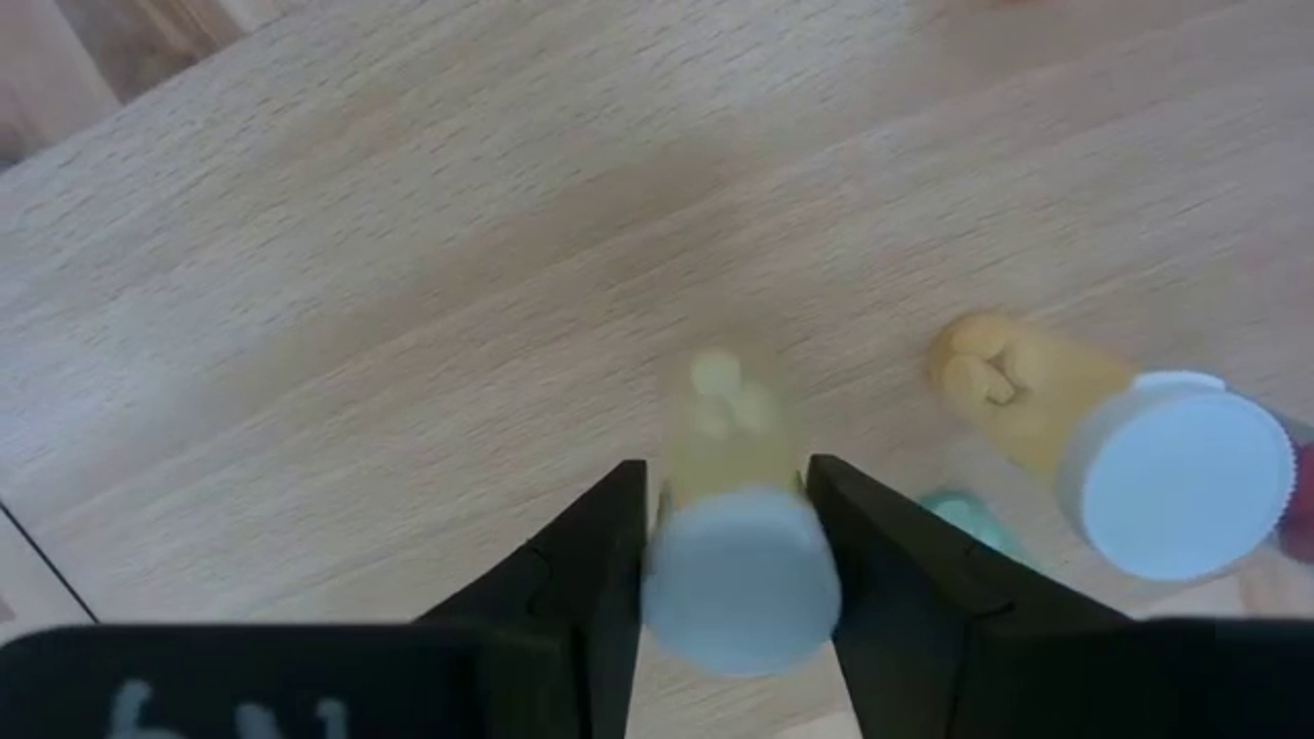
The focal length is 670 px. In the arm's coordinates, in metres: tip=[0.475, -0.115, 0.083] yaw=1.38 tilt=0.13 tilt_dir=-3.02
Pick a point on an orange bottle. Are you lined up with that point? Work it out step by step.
Orange bottle: at (1179, 473)
Where the gripper would land: (731, 483)
Offset right in the picture ≈ 0.056 m
Offset up in the picture ≈ 0.012 m
Picture right, in the arm's axes = (cos(yaw), sin(yaw)) = (cos(1.38), sin(1.38)) = (0.190, 0.982)
Picture up, in the arm's axes = (-sin(yaw), cos(yaw)) = (-0.982, 0.190)
Move = offset right × picture right + offset up × picture up = 0.056 × (0.190, 0.982) + 0.012 × (-0.982, 0.190) = (-0.001, 0.057) m
New position = tip + move = (0.475, -0.115) + (-0.001, 0.057) = (0.474, -0.058) m
Length of the move = √((-0.001)² + 0.057²) = 0.057 m
Lined up (within 0.02 m)? 0.057 ≥ 0.02, so no
